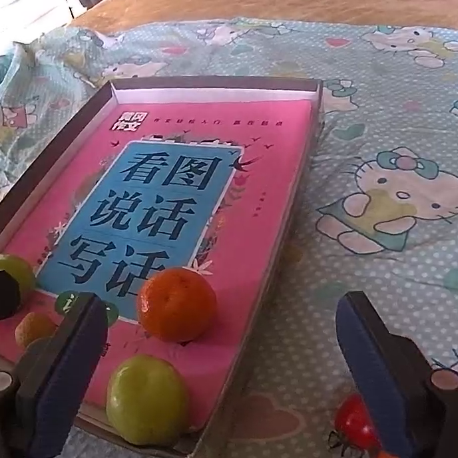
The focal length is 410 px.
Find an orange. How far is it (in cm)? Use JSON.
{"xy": [175, 301], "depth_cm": 20.3}
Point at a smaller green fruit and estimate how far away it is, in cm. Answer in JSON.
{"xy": [12, 261], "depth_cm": 24.9}
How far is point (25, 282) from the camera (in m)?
0.25
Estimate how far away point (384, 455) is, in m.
0.15
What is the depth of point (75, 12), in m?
1.52
